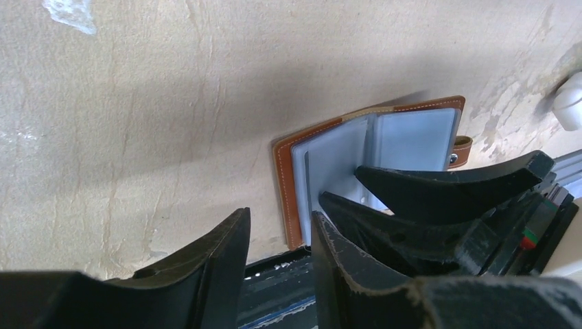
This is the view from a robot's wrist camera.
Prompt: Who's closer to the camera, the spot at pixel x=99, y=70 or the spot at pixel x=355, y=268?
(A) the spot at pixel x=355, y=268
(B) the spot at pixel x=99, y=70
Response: (A)

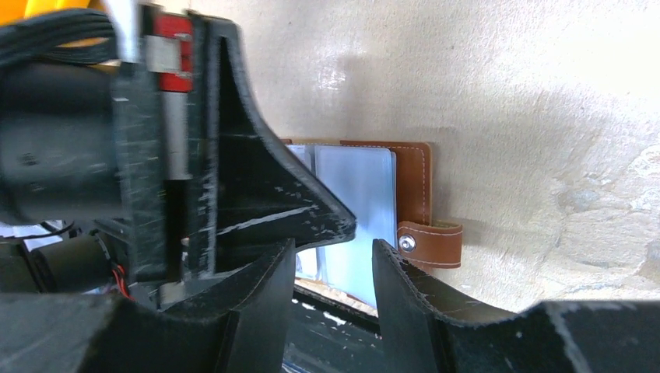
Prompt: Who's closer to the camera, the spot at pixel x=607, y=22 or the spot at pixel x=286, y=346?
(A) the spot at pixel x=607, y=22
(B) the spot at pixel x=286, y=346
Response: (A)

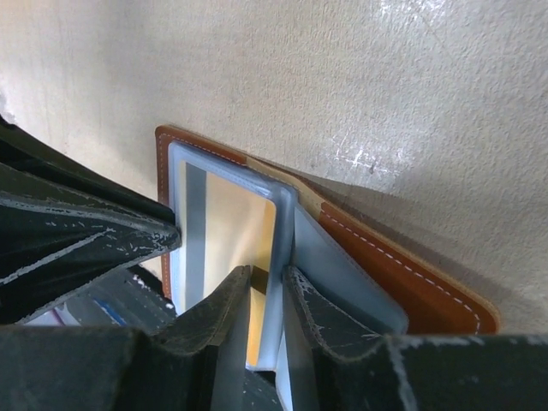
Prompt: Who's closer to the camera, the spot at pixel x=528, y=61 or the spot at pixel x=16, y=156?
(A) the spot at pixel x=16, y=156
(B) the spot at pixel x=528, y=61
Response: (B)

